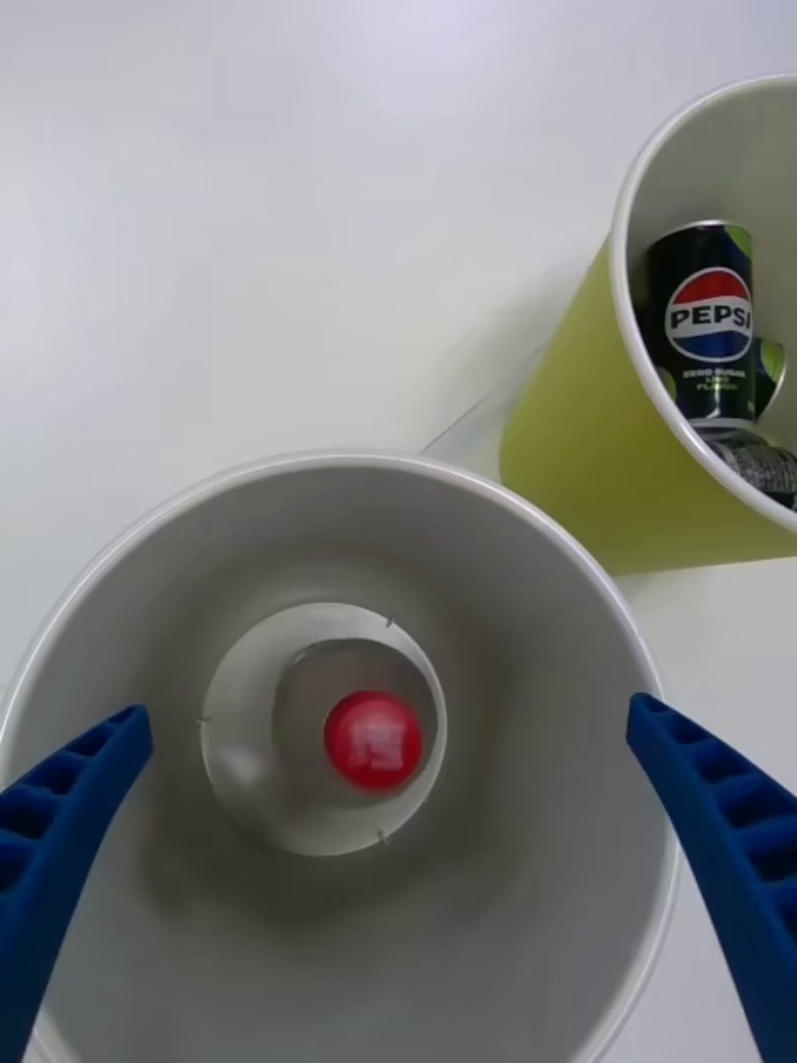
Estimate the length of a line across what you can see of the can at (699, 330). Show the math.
Physical size ~ 10.2 cm
Opposite edges: (696, 223), (702, 421)
Size in pixels = sqrt((702 - 696)**2 + (421 - 223)**2) = 198 px
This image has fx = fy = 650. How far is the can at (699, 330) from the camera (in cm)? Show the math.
Depth = focal length * physical size / size in pixels = 650 * 10.2 / 198 = 33.5 cm
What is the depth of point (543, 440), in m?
0.357
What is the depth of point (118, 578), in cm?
20.3
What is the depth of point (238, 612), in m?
0.339
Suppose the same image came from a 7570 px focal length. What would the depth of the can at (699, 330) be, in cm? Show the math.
Depth = focal length * physical size / size in pixels = 7570 * 10.2 / 198 = 390.0 cm
